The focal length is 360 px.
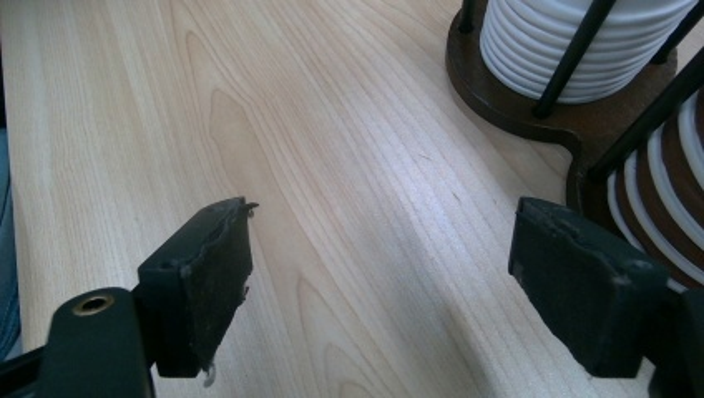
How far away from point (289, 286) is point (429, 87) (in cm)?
12.6

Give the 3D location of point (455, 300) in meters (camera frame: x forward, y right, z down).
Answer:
(0.148, 0.043, 0.042)

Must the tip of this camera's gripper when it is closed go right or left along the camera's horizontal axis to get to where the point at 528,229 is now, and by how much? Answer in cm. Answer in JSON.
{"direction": "right", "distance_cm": 3.5}

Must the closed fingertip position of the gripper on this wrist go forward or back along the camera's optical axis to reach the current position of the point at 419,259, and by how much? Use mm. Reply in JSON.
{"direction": "forward", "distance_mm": 45}

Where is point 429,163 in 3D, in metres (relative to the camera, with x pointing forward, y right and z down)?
(0.176, 0.038, -0.017)

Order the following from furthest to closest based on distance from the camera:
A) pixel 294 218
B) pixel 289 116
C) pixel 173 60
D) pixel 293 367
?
pixel 173 60, pixel 289 116, pixel 294 218, pixel 293 367

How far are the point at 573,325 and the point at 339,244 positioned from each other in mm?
104

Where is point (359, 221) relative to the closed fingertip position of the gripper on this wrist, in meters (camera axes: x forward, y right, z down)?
(0.056, -0.005, 0.004)

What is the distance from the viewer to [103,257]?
0.177 metres

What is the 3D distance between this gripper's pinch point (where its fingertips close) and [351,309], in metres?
0.057

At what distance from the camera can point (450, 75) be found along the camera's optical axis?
0.192 metres

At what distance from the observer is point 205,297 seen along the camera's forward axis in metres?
0.070

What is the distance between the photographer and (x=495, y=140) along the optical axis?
0.177m

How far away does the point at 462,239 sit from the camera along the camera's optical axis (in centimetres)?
15.9

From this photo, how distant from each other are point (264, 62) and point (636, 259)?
0.682 feet

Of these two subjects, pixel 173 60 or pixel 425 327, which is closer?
pixel 425 327

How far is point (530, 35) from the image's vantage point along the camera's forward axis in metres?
0.146

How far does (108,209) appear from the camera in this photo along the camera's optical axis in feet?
0.618

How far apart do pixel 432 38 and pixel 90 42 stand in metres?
0.231

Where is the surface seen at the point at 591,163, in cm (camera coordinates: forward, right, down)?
(15.5, 10.4, -1.5)

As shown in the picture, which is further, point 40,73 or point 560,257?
point 40,73

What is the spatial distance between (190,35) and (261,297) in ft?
0.602

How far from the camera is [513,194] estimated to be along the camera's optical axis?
16.4cm

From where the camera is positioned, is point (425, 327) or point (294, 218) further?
point (294, 218)

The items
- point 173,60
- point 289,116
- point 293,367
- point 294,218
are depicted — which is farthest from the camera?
point 173,60

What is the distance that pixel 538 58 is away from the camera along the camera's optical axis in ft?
0.494

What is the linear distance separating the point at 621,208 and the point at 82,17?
1.145ft
